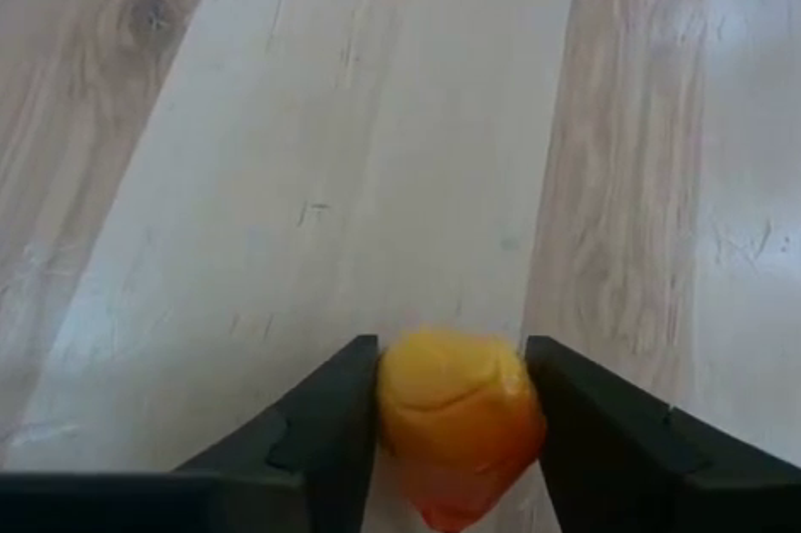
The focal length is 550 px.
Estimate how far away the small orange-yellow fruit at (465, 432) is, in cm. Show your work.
Physical size ~ 3.1 cm
Edge pixels: (421, 330), (496, 503)
Size in the image = sqrt((496 - 421)**2 + (503 - 330)**2) = 189 px
Distance = focal length * physical size / size in the image = 550 * 3.1 / 189 = 9.0 cm
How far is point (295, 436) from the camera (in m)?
0.07
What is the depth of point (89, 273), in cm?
10.1
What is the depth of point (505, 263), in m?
0.13
